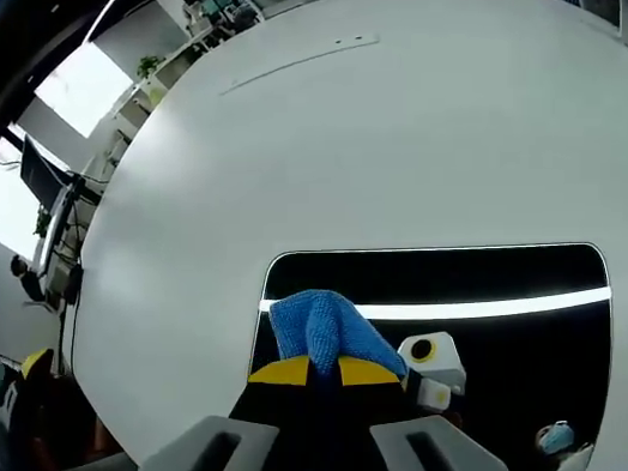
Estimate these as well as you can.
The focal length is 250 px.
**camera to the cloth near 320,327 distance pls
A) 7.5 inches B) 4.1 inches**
B)

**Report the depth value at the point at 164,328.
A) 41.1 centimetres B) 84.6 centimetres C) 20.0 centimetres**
C)

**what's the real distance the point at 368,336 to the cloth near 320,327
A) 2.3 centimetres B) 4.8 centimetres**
A)

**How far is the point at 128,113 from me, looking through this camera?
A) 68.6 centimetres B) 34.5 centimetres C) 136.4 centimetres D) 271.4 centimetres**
D)

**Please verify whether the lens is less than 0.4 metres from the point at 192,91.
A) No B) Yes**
A)

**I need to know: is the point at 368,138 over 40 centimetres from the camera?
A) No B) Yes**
A)

